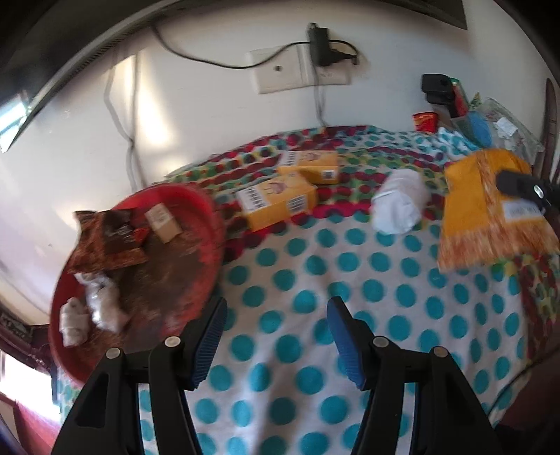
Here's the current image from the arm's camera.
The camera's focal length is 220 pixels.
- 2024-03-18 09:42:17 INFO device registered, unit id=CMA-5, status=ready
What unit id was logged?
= The logged unit id is CMA-5.
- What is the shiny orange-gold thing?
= A crinkly packet or wrapper
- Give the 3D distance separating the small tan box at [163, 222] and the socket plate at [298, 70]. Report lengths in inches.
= 12.8
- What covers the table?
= A cloth with teal polka dots
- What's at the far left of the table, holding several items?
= A round red tray or bowl
